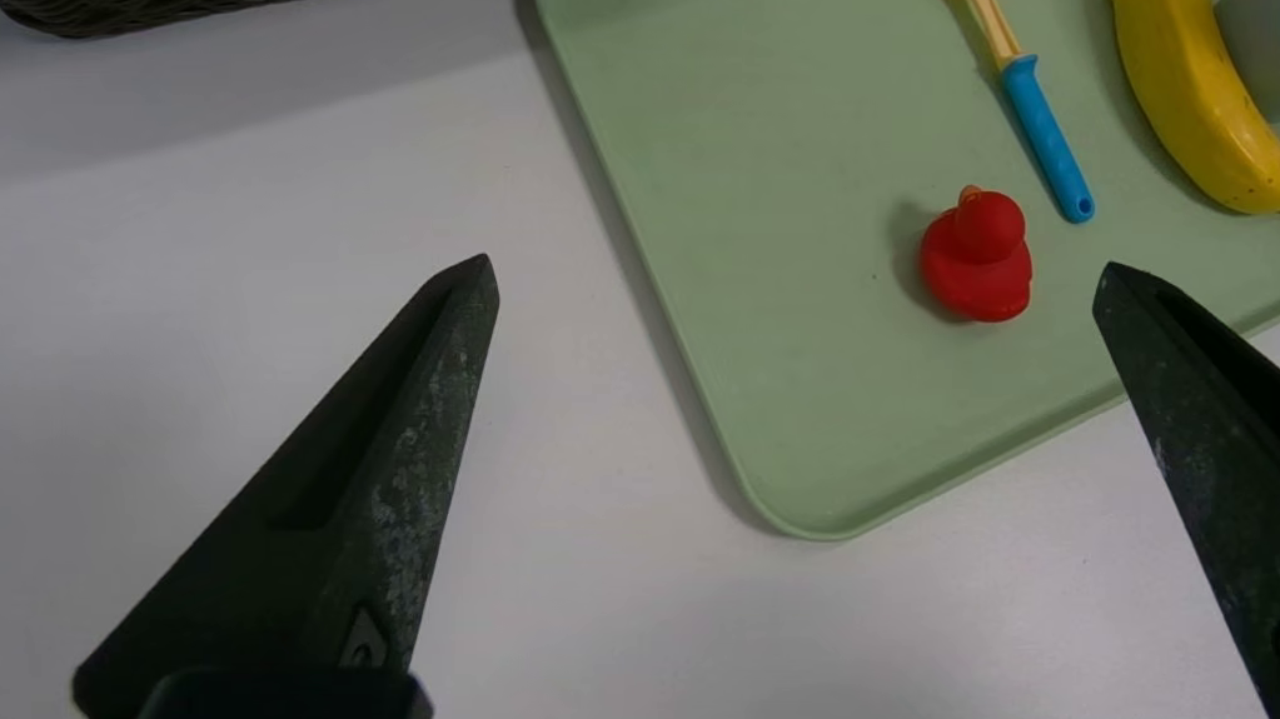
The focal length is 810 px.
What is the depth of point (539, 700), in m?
0.263
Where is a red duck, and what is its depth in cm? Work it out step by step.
Location: (974, 243)
Endpoints: (970, 318), (983, 190)
Size in the image = sqrt((983 - 970)^2 + (318 - 190)^2) = 129 px
Real size ≈ 5.0 cm
Distance from the camera = focal length * real size / size in the image = 810 * 5.0 / 129 = 31.4 cm
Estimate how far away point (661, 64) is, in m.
0.336
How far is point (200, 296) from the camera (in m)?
0.275
